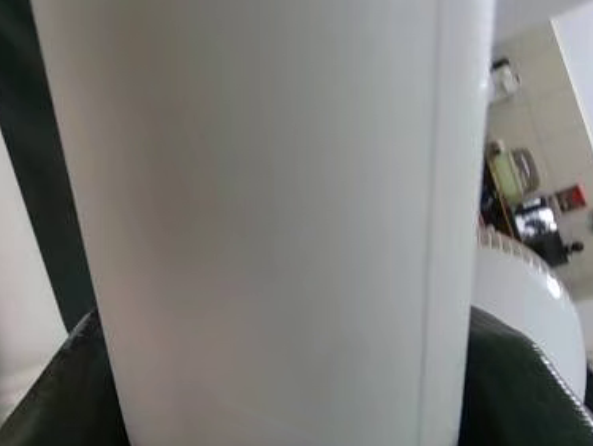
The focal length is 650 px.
Question: Judging from the image, how far is pixel x=368, y=261 from pixel x=76, y=376? (in meters)
Answer: 0.032 m

Question: Judging from the image, how far is pixel x=124, y=234 from pixel x=56, y=410? (in meters)
Answer: 0.019 m

Question: Judging from the image, how far is pixel x=51, y=378 from pixel x=481, y=402? (in meters)
Answer: 0.043 m

Question: What's the depth of pixel x=481, y=402 in this frame? (in meters)
Answer: 0.064 m

Question: Guess how far pixel x=51, y=378 is from the lens. (in meters)
Answer: 0.063 m

Question: Checking: how far is pixel x=56, y=410 from my camera right now? (in meters)
Answer: 0.058 m

Question: Pixel x=76, y=376 is how far from the camera? (in meters)
Answer: 0.062 m

